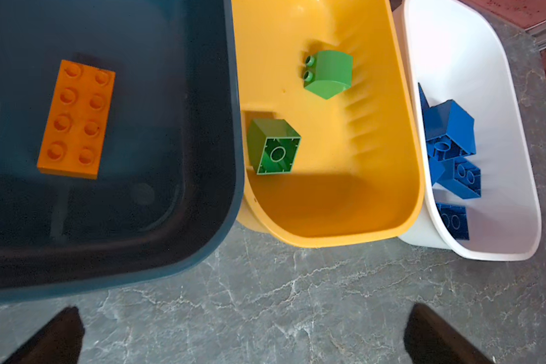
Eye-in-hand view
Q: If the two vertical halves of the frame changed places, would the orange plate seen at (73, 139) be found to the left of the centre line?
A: No.
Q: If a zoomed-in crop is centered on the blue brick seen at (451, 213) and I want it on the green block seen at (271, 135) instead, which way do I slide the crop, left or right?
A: Left.
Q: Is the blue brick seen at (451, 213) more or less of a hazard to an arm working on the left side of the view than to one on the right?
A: Less.
